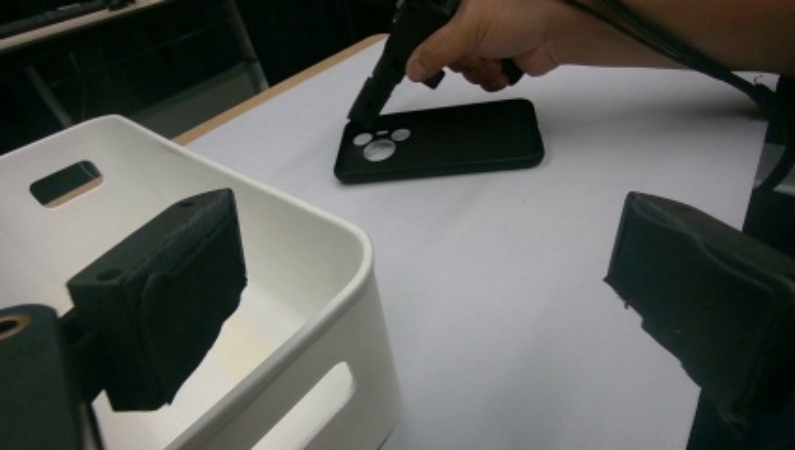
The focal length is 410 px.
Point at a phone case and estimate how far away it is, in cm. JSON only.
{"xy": [480, 135], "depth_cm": 33.8}
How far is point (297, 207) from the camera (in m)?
0.150
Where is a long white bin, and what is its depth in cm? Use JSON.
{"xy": [291, 387], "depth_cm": 10.9}
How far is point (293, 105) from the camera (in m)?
0.503
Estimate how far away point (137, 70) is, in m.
1.718
